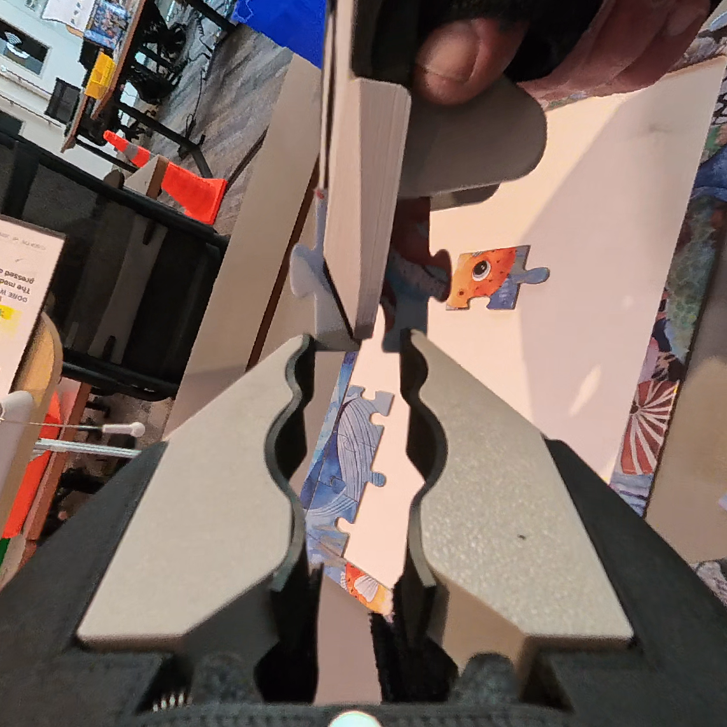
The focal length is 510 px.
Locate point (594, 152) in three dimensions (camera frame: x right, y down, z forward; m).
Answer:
(0.111, -0.101, 0.257)

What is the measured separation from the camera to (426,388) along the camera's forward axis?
0.108 meters

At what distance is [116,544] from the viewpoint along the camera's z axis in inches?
2.84

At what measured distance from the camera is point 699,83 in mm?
228

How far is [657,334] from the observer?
0.205 metres

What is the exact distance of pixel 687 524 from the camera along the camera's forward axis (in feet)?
0.578

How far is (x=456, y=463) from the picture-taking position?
0.288ft

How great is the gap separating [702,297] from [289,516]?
19.0 cm

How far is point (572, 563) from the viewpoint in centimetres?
7.0

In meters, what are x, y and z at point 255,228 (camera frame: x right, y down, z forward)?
(-0.120, -0.144, 0.570)

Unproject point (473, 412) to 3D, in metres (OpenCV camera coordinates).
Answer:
(0.021, 0.010, 0.101)

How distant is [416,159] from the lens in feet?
0.455

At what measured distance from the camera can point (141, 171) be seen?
5.584ft
